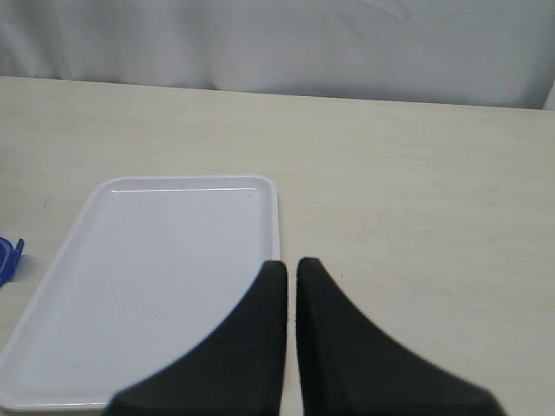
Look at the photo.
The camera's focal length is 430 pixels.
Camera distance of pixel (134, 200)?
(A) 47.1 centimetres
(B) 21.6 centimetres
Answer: (A) 47.1 centimetres
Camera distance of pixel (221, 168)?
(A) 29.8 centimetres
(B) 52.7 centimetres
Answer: (B) 52.7 centimetres
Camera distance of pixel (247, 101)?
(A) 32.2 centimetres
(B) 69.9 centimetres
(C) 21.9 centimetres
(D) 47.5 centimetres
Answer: (B) 69.9 centimetres
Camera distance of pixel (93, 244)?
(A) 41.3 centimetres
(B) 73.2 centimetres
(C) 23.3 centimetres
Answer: (A) 41.3 centimetres
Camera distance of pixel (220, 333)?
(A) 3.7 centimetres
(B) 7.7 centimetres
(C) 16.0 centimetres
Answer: (B) 7.7 centimetres
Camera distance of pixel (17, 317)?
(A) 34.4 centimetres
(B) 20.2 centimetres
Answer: (A) 34.4 centimetres
